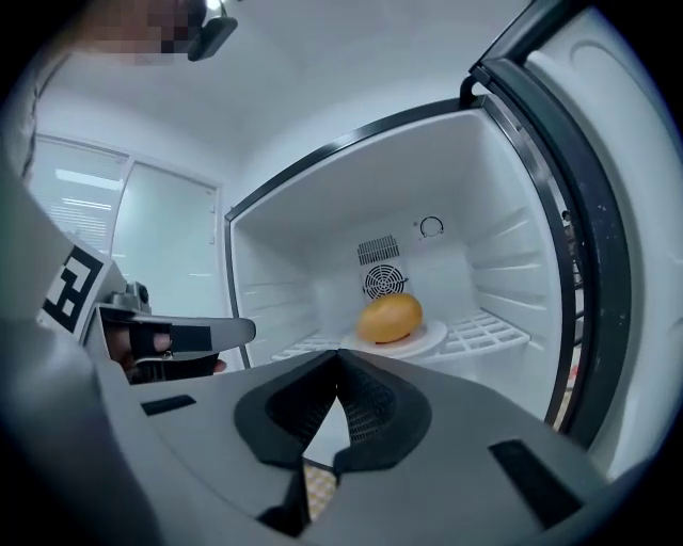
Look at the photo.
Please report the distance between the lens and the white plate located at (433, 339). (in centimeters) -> 17.5 cm.
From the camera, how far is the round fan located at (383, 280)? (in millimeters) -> 337 mm.
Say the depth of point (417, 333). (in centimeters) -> 20.9 cm.
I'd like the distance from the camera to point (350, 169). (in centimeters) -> 17.6 cm.
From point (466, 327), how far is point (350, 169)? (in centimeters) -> 26.8 cm.
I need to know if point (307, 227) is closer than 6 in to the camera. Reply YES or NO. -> NO.
